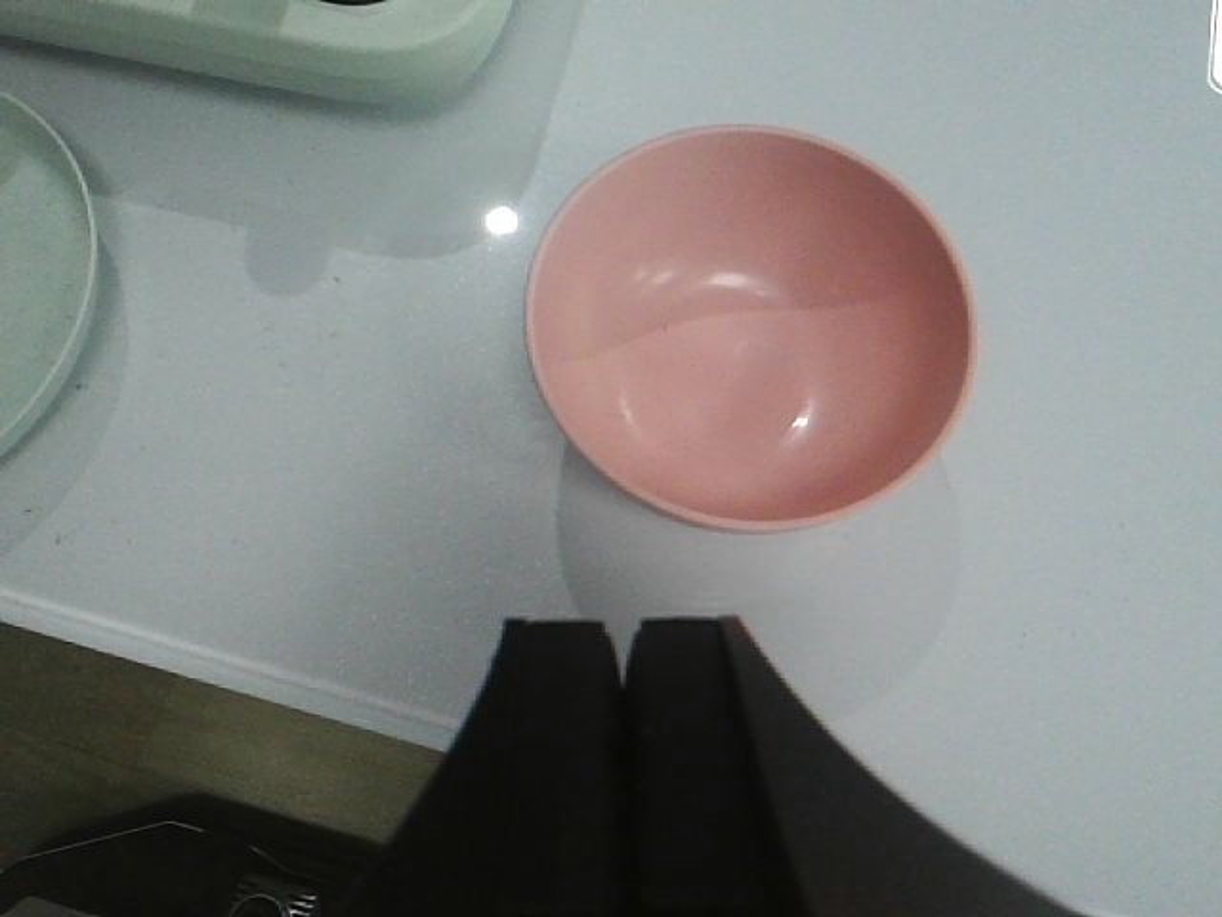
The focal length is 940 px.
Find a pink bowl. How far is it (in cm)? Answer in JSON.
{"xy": [753, 339], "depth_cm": 33.3}
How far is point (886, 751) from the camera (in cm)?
29.5
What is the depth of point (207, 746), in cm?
99.1
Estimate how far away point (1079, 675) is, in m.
0.304
